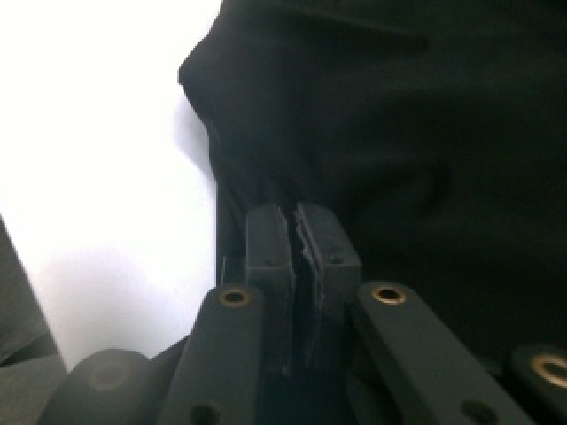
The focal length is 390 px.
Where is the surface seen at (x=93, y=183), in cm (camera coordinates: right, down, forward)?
(-7.3, -1.1, 14.2)

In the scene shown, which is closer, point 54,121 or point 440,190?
point 440,190

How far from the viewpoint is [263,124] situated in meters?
0.14

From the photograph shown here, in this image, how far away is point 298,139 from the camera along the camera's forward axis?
136 mm

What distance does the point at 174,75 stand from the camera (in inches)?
6.33

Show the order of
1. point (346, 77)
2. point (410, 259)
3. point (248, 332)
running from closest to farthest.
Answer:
point (248, 332)
point (410, 259)
point (346, 77)

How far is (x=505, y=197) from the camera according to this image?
12.4cm

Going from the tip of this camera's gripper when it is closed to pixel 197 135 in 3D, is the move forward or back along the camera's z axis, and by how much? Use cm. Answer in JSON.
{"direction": "forward", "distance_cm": 2.9}

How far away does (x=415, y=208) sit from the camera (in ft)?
0.40

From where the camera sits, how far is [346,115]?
0.14m

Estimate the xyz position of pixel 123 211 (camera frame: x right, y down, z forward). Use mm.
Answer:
(-59, 0, 137)

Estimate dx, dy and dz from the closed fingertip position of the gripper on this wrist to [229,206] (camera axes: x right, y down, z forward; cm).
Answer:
(-1.7, -0.8, 0.9)

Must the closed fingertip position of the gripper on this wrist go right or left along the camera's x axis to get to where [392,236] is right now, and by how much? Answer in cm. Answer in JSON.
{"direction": "right", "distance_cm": 3.3}

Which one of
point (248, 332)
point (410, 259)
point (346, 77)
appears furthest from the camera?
point (346, 77)

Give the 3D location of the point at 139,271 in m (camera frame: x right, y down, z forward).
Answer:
(-0.049, 0.020, 0.128)

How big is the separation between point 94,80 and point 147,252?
0.09 m

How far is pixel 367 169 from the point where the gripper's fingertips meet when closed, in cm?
3.6

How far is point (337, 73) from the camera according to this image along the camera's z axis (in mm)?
153

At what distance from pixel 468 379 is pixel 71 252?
127 mm

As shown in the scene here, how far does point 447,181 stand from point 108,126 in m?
0.13

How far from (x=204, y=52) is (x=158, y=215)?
0.237ft

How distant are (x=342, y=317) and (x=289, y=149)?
0.07m

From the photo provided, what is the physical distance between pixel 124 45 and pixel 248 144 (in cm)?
9.0

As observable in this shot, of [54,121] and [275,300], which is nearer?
[275,300]

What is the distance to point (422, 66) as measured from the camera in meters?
0.15

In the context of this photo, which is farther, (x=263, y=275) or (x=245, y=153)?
(x=245, y=153)

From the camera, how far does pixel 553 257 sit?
4.40 inches
